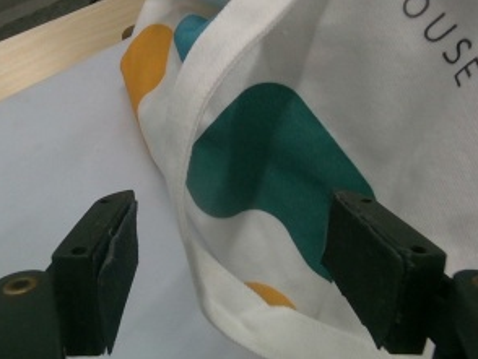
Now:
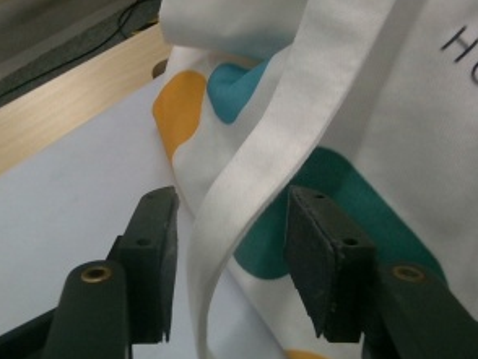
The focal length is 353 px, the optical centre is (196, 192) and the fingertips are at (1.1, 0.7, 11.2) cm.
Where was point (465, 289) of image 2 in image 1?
[392, 204]
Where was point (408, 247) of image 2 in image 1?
[348, 177]
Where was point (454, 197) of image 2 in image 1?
[386, 125]
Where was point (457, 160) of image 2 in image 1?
[389, 88]
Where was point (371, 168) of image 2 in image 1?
[316, 101]
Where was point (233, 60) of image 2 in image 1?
[198, 12]
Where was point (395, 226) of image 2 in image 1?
[337, 157]
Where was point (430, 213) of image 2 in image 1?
[366, 142]
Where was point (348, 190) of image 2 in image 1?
[297, 124]
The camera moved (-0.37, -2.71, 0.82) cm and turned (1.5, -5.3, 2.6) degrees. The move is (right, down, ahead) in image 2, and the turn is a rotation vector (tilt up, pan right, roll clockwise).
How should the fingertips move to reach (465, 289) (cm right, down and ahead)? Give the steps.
Match in image 1: (392, 204)
Lens distortion: small
Corrected for the turn = (392, 204) rotated by (-1.5, 5.3, -2.6) degrees = (438, 204)
Disparity in y = 204 - 289 = -85 px
Pixels from centre = 204 - 192 = 12 px
Depth = (focal length · move down - pixels from centre · move ahead) / disparity = (353 · (-2.71) - 12 · 0.82) / (-85) = (-956.63 - 9.84) / (-85) = -966.47 / (-85) = 11.4 cm
Right of the camera = (x - centre x) · depth / focal length = (465 - 196) · 11.4 / 353 = 8.7 cm
Down from the camera = (y - centre y) · depth / focal length = (289 - 192) · 11.4 / 353 = 3.1 cm
Offset = (right, down, depth) - fingertips = (8.7, 3.1, 11.4) - (1.1, 0.7, 11.2) = (7.6, 2.4, 0.2) cm
Between the fingers? no
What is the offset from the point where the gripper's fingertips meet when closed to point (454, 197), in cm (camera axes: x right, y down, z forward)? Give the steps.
Match in image 1: (386, 125)
Lens distortion: small
Corrected for the turn = (386, 125) rotated by (-1.5, 5.3, -2.6) degrees = (426, 121)
Disparity in y = 121 - 197 = -76 px
Pixels from centre = 121 - 192 = -71 px
Depth = (focal length · move down - pixels from centre · move ahead) / disparity = (353 · (-2.71) - (-71) · 0.82) / (-76) = (-956.63 - (-58.22)) / (-76) = -898.41 / (-76) = 11.8 cm
Right of the camera = (x - centre x) · depth / focal length = (454 - 196) · 11.8 / 353 = 8.6 cm
Down from the camera = (y - centre y) · depth / focal length = (197 - 192) · 11.8 / 353 = 0.2 cm
Offset = (right, down, depth) - fingertips = (8.6, 0.2, 11.8) - (1.1, 0.7, 11.2) = (7.5, -0.5, 0.6) cm
Between the fingers? no
